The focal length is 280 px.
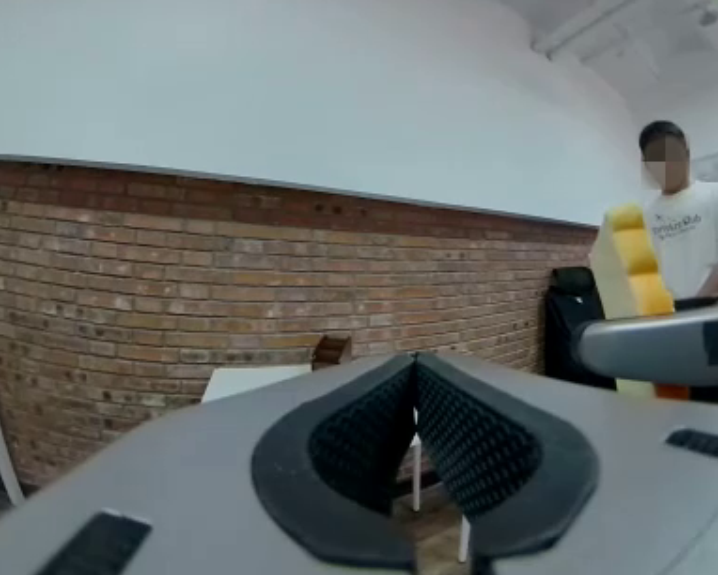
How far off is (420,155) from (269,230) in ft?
2.30

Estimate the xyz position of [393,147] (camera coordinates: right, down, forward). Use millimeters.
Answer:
(131, -577, 1070)

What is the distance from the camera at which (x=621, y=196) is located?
1.82m

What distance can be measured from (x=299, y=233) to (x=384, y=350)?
60.5cm

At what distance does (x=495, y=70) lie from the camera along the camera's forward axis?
1252 mm

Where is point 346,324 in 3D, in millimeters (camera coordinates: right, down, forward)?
(-51, 150, 1192)

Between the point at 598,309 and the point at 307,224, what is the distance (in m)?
1.87

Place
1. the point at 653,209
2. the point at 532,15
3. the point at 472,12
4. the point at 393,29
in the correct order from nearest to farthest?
the point at 653,209 < the point at 393,29 < the point at 472,12 < the point at 532,15

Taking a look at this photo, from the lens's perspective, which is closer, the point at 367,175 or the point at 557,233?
the point at 367,175

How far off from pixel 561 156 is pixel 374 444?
2130 millimetres

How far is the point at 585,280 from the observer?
1.52 meters

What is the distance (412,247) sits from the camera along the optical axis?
1274 mm

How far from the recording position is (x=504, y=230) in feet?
4.79

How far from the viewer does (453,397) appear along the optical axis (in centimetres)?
9.0

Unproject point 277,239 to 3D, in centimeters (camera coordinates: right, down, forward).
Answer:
(-31.6, -17.6, 108.7)

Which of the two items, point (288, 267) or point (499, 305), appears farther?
point (499, 305)

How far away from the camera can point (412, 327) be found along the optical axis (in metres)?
1.29

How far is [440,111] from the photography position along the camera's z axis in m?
1.14

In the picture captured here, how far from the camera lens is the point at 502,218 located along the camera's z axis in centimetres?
145.1

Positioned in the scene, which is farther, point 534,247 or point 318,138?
point 534,247

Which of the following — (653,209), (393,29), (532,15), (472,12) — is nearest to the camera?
(653,209)

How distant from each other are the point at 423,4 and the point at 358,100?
0.88 m

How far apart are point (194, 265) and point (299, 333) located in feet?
1.51
